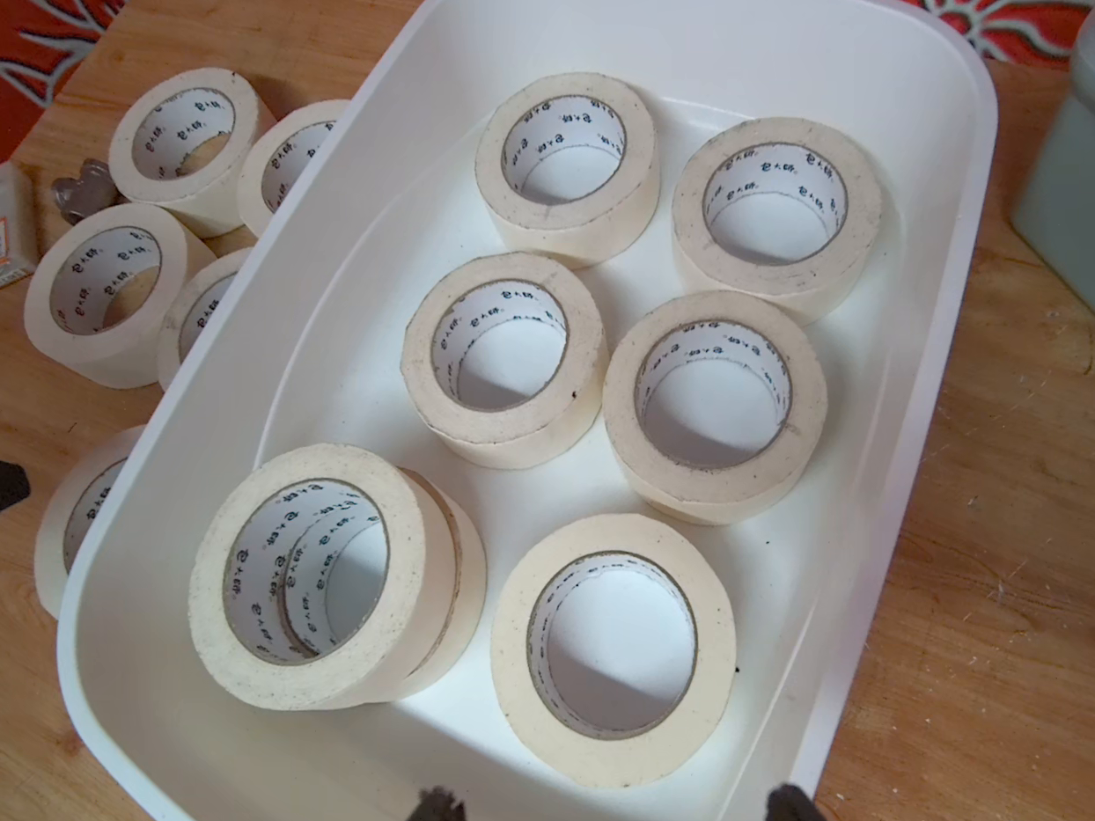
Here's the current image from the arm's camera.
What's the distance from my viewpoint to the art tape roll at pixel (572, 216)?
35.4 cm
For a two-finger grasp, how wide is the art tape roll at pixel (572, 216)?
11.1 cm
